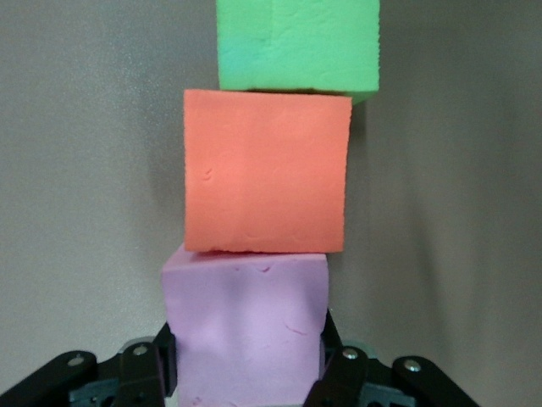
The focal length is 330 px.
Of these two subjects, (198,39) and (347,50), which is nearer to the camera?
(347,50)

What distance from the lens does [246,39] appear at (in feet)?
0.38

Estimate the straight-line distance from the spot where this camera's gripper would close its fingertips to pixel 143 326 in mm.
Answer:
63

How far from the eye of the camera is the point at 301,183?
0.12 metres

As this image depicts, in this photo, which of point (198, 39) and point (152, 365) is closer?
point (152, 365)

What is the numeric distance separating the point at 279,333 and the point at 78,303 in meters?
0.12

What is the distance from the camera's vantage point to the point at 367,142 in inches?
7.12

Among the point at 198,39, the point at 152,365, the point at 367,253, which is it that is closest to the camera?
the point at 152,365

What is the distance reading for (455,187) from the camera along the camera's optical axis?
0.19 m

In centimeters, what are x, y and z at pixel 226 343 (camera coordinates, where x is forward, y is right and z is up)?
(12.3, -1.8, -5.1)

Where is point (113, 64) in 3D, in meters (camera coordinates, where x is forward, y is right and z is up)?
(0.160, -0.078, 0.070)

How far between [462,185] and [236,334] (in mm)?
155

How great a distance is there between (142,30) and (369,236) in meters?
0.16

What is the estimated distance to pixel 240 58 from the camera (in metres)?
0.12

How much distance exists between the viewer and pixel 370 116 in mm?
179

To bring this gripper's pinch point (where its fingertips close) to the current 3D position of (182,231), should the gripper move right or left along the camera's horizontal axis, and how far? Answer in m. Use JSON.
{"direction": "left", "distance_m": 0.038}

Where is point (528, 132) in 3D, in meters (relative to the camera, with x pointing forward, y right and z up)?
(0.193, 0.151, 0.044)

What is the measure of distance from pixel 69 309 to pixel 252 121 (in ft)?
0.47

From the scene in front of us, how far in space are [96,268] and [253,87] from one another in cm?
12.7

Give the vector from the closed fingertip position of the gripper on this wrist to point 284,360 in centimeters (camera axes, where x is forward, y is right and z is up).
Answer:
(-3.9, 1.4, 0.3)

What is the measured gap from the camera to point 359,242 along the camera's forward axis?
187mm

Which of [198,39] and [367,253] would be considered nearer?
[198,39]

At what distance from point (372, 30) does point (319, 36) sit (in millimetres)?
20

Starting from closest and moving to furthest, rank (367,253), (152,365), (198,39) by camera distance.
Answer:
(152,365), (198,39), (367,253)

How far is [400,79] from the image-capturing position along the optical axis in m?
0.18

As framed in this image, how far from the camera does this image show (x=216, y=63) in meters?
0.17

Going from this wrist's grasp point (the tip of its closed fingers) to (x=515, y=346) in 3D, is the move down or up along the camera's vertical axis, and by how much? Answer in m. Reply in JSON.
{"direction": "down", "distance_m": 0.028}
